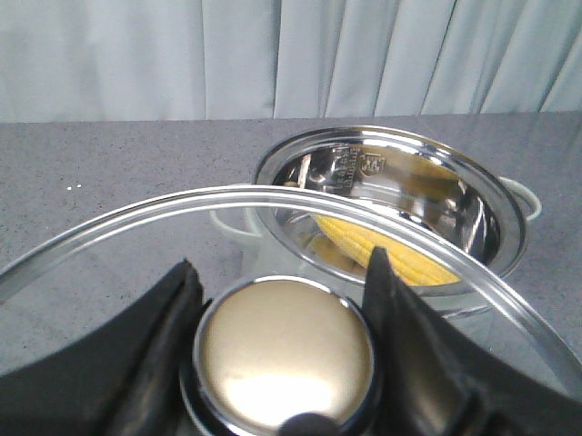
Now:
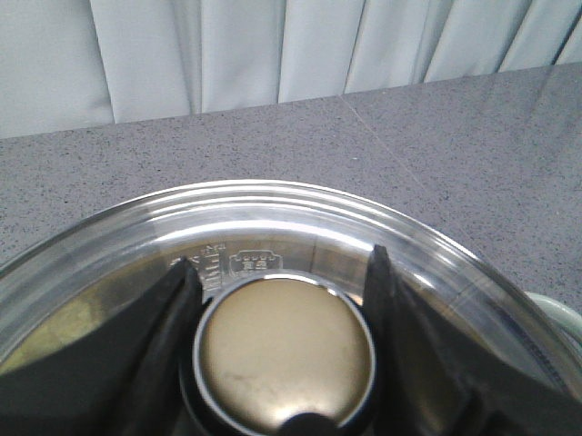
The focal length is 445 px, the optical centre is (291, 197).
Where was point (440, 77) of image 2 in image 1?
[493, 110]
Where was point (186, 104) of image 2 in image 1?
[317, 112]
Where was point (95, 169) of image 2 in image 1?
[266, 141]
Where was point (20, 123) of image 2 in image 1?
[224, 113]
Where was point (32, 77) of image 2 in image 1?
[238, 86]
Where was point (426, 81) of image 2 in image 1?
[482, 112]
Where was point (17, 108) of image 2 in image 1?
[226, 104]
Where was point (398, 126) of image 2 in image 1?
[457, 137]
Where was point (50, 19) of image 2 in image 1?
[256, 54]
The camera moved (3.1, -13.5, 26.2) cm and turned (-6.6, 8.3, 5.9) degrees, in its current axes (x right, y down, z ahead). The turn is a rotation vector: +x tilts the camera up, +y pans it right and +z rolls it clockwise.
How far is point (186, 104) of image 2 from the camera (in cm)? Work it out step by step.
In image 1: (317, 112)
Lens distortion: small
With the camera's turn undone = (317, 112) rotated by (6.6, -8.3, -5.9) degrees = (240, 58)
Parallax in x = 240 − 186 = 54 px
Pixels from centre = 240 − 291 = -51 px
Depth = (focal length × move right − pixels from centre × move ahead) / parallax = (445 × 3.1 − (-51) × 26.2) / 54 = (1379.5 − (-1336.2)) / 54 = 2715.7 / 54 = 50.3 cm
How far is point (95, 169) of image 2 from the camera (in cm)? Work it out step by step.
In image 1: (266, 141)
Lens distortion: small
With the camera's turn undone = (266, 141) rotated by (6.6, -8.3, -5.9) degrees = (190, 93)
Parallax in x = 190 − 95 = 95 px
Pixels from centre = 190 − 291 = -101 px
Depth = (focal length × move right − pixels from centre × move ahead) / parallax = (445 × 3.1 − (-101) × 26.2) / 95 = (1379.5 − (-2646.2)) / 95 = 4025.7 / 95 = 42.4 cm
